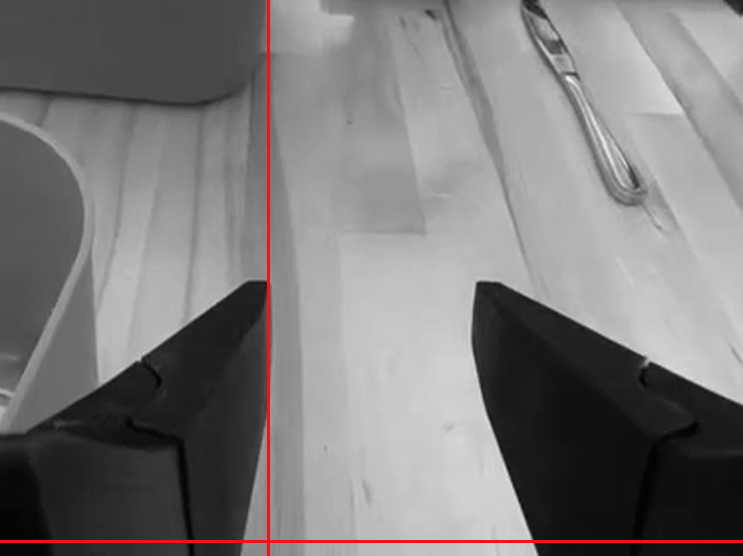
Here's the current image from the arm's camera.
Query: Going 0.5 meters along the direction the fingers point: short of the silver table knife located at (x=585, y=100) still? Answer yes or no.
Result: no
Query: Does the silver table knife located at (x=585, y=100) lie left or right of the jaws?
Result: The answer is right.
